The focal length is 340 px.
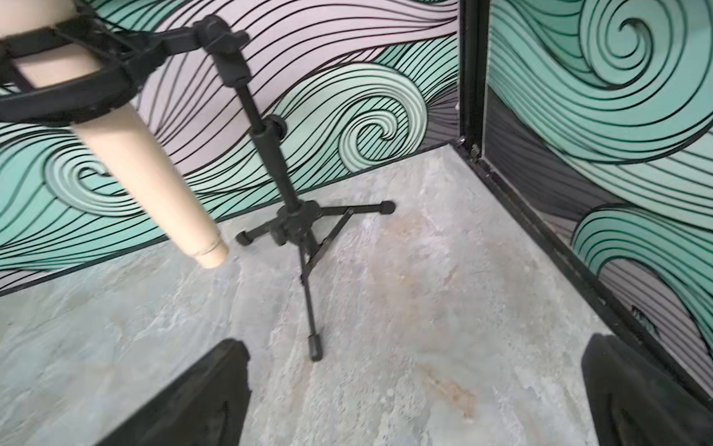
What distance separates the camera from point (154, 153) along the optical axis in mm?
255

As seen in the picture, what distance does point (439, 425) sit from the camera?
0.268 meters

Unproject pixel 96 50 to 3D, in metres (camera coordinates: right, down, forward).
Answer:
(-0.143, -0.091, 0.213)

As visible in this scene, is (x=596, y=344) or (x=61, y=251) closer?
(x=596, y=344)

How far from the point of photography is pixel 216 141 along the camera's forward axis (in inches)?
17.52

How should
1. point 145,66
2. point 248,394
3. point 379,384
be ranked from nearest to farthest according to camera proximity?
point 248,394 < point 145,66 < point 379,384

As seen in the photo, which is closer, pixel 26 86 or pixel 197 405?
pixel 197 405

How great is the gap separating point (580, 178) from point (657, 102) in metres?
0.109

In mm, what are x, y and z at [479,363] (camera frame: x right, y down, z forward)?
(114, 119, 295)

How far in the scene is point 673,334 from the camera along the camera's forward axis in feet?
0.858

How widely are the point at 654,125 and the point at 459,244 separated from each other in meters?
0.224

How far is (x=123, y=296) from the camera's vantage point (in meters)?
0.463

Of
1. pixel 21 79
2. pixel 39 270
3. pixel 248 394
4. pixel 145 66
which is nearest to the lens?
pixel 248 394

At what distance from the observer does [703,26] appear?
0.564 feet

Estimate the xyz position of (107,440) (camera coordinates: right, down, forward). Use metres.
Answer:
(-0.040, 0.034, 0.065)

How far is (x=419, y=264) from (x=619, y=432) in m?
0.323

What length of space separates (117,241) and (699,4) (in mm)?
605

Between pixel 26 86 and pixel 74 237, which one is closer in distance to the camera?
pixel 26 86

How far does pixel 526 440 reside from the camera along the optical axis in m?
0.244

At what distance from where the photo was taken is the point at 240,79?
28.0 centimetres

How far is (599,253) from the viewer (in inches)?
12.64

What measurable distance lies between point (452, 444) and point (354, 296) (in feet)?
0.549

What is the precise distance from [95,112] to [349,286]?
0.257 meters
